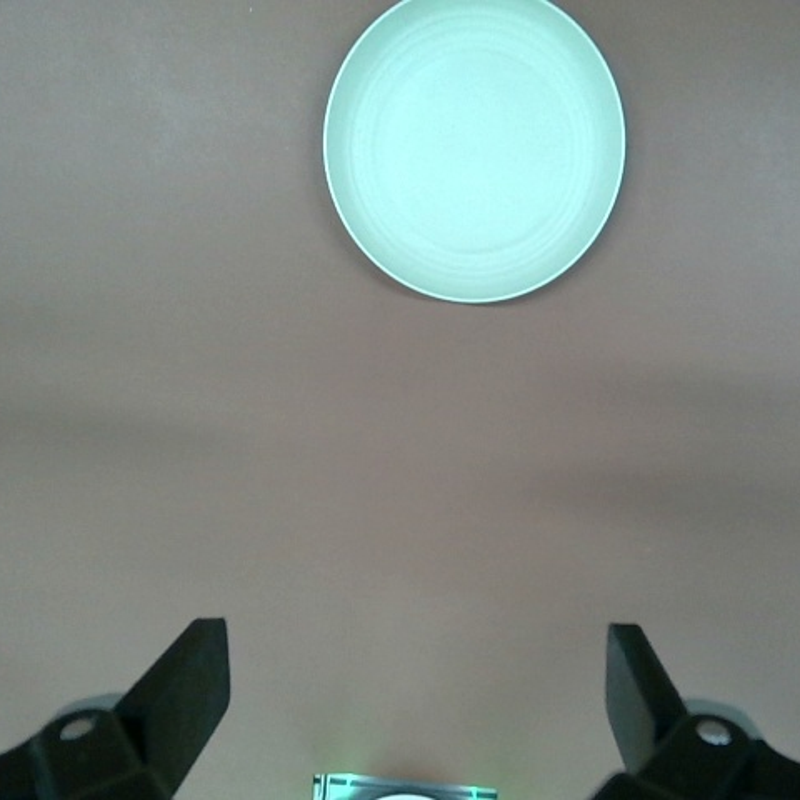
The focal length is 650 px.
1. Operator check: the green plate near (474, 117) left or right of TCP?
Right
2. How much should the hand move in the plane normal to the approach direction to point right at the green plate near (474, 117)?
0.021 metres to the right, 0.239 metres up
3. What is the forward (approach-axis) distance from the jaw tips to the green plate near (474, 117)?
0.359 metres
